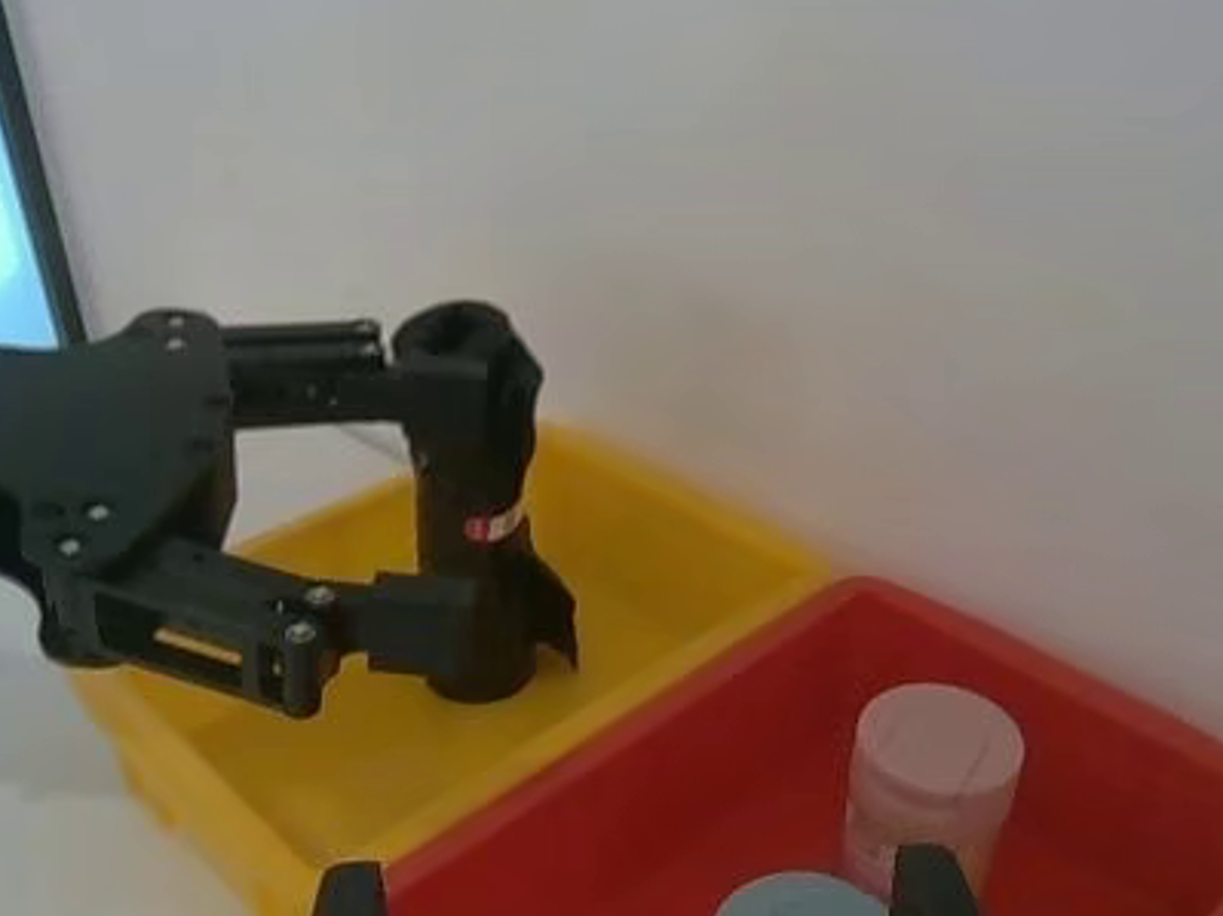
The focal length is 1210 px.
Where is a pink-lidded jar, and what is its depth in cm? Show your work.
Location: (936, 755)
Edges: (849, 785), (1013, 801)
Apparent size = sqrt((1013 - 849)^2 + (801 - 785)^2) = 165 px
Real size: about 4.8 cm
Depth = focal length * real size / apparent size = 1210 * 4.8 / 165 = 35.2 cm
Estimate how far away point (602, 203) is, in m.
0.497
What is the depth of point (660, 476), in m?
0.519
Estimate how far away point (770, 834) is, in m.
0.442
